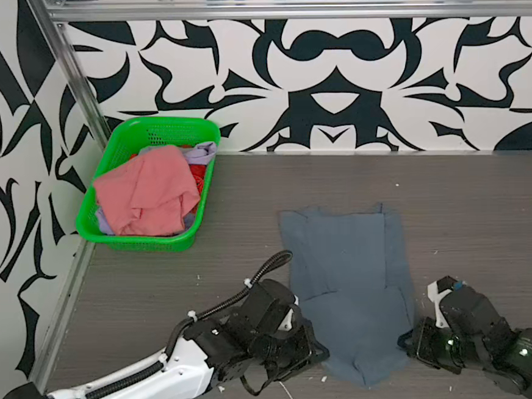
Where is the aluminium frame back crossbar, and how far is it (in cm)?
(499, 2), 97.9 cm
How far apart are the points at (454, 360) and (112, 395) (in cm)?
47.0
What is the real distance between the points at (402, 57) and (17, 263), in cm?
91.5
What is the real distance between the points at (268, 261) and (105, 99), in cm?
75.2
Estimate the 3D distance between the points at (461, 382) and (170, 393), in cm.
55.5
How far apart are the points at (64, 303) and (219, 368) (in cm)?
61.5
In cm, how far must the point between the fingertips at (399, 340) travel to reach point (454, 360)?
14.4
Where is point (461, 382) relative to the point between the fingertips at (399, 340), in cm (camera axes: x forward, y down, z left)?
3.7, 8.8, -12.2
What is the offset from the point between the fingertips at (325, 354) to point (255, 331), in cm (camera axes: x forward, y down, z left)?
-17.5, -8.9, 10.0
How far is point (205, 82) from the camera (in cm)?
111.5
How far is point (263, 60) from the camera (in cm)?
107.2
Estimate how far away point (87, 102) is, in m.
1.112
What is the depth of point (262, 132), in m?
1.228
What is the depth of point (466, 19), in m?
0.995
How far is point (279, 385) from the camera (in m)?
0.855
